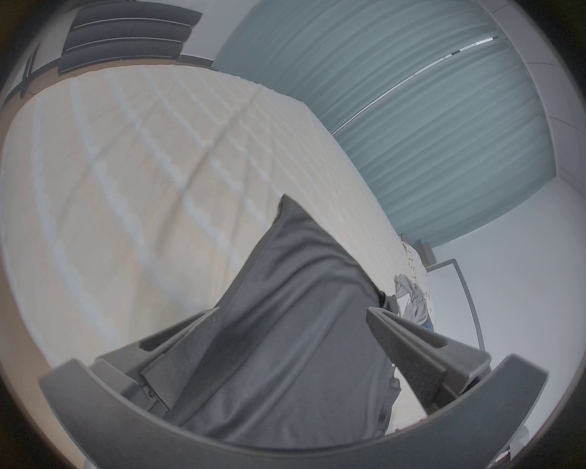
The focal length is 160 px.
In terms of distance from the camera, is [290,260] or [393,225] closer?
[290,260]

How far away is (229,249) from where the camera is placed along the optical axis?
18.0 centimetres

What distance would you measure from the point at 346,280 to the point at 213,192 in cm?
30.1

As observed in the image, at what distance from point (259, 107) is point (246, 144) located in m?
0.251

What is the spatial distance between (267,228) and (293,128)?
0.474 meters

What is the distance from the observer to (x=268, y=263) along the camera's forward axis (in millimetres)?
199

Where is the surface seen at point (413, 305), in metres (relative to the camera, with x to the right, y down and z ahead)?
(0.507, 0.298, 0.528)

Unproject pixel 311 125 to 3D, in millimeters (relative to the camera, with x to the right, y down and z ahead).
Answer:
(102, -585, 745)

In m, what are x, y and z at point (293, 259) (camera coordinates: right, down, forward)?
(0.002, 0.037, 0.233)

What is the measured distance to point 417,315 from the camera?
51.9 cm

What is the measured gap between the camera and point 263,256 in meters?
0.199

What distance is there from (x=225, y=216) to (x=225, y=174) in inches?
2.86

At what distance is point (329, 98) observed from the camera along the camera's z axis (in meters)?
1.106

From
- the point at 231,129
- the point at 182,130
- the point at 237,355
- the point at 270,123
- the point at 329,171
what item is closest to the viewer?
the point at 237,355

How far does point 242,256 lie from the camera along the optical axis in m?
0.188

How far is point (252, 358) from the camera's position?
0.136m

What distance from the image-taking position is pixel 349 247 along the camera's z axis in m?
0.406

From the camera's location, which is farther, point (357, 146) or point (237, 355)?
point (357, 146)

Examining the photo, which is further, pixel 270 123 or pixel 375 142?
pixel 375 142

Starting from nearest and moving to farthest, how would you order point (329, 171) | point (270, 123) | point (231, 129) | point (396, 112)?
point (231, 129)
point (270, 123)
point (329, 171)
point (396, 112)

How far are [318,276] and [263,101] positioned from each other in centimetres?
59.7

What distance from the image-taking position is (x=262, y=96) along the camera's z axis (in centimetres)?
47.3

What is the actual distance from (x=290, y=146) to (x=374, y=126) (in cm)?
121.5
